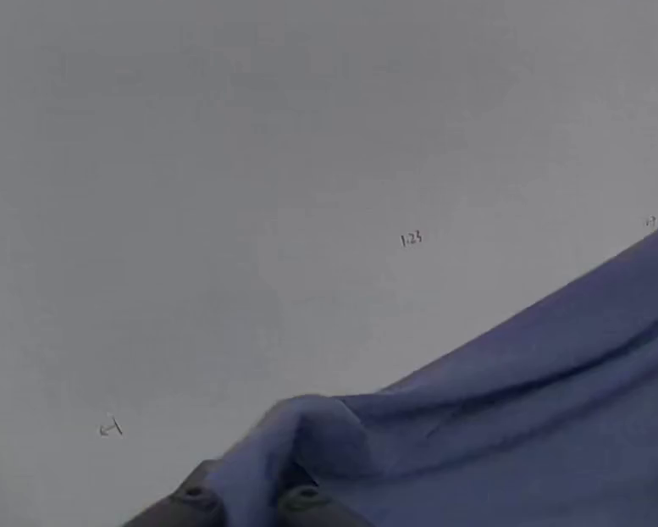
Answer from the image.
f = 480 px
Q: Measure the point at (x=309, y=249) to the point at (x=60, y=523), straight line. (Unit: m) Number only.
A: 0.784
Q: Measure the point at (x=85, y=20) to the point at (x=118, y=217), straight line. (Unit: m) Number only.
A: 0.369
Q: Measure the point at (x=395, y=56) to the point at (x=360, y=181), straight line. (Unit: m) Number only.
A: 0.240
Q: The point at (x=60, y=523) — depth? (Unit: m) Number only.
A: 0.817
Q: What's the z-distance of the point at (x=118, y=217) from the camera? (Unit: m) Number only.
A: 0.772
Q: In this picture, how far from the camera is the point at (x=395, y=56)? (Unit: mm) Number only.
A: 818
